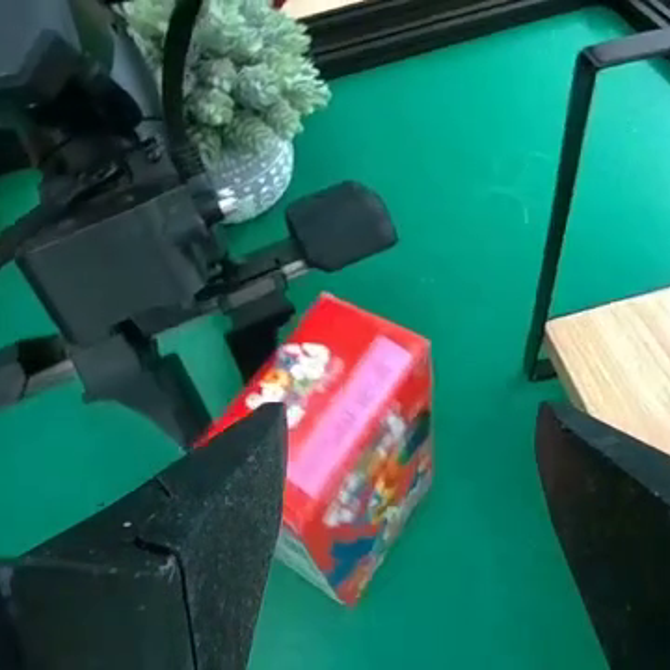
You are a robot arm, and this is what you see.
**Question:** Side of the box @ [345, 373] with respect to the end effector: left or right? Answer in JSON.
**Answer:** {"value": "left"}

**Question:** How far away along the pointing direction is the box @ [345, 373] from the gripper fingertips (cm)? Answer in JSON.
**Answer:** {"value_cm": 7}

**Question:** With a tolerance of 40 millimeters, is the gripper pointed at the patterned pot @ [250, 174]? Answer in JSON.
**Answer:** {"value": false}

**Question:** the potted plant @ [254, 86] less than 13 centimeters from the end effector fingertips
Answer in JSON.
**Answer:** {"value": false}

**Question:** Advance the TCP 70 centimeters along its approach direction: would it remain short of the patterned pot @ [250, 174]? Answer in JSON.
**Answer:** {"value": false}

